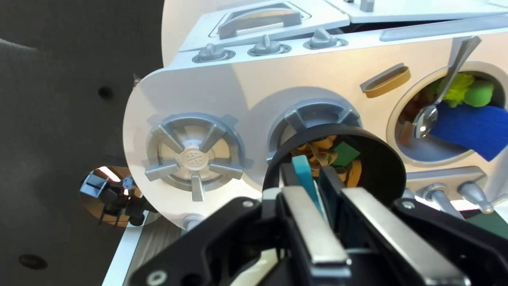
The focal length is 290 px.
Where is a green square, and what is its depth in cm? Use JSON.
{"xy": [345, 154], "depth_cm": 37.3}
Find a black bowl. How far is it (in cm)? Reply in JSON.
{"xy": [381, 171], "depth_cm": 36.6}
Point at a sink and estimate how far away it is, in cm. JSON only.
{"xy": [426, 152], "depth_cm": 44.8}
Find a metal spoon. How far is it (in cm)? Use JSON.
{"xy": [451, 79], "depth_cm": 36.5}
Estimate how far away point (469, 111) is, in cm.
40.7
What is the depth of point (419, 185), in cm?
45.1
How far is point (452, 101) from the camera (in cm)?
40.8
